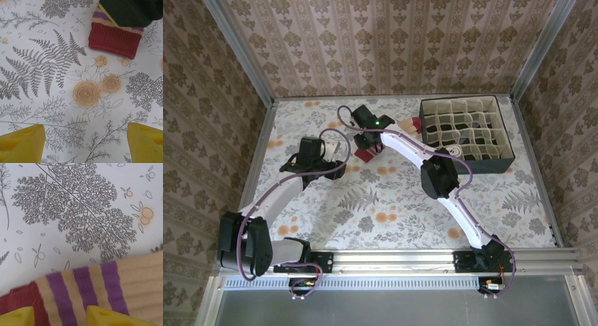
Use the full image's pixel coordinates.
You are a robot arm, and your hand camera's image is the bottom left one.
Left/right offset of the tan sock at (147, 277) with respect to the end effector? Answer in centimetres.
Right: 7.4 cm.

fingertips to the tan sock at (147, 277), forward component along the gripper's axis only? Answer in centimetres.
4.2 cm.

